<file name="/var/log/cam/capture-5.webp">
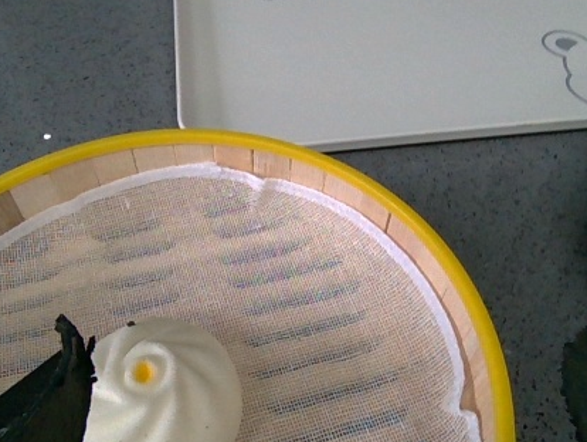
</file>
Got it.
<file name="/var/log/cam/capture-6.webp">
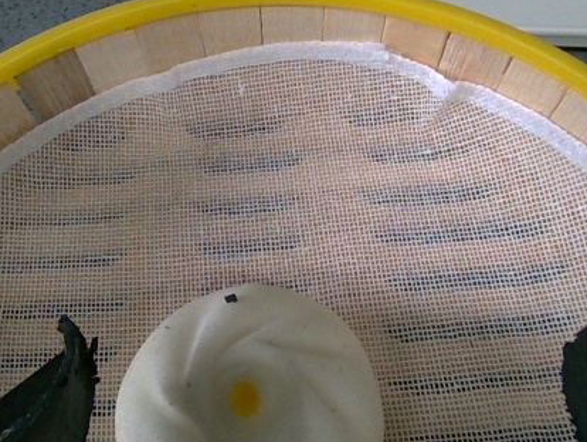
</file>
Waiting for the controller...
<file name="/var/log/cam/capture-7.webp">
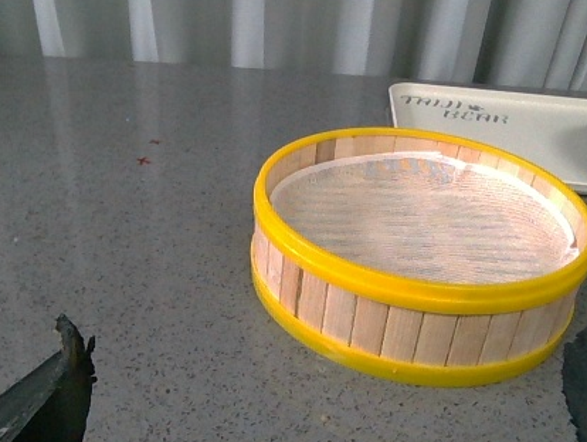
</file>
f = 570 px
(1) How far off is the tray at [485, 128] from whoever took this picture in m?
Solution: Roughly 0.687 m.
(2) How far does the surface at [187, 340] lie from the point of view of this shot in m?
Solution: The camera is 0.331 m from the surface at [187, 340].
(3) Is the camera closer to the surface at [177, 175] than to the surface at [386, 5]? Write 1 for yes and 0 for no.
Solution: 1
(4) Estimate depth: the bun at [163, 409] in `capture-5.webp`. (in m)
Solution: I'd estimate 0.161 m.
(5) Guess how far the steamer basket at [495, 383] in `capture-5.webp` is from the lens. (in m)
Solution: Maybe 0.166 m.
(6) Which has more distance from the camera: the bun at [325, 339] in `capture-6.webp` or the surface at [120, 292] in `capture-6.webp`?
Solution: The surface at [120, 292] in `capture-6.webp` is further.
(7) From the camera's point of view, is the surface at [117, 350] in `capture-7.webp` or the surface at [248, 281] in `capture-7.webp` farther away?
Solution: The surface at [248, 281] in `capture-7.webp` is the farther one.
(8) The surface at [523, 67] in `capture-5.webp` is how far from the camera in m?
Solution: It's roughly 0.395 m from the lens.
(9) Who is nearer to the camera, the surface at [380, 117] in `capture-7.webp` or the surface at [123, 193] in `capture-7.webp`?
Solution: That would be the surface at [123, 193] in `capture-7.webp`.
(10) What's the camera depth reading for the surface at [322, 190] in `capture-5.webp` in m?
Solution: The camera is 0.232 m from the surface at [322, 190] in `capture-5.webp`.
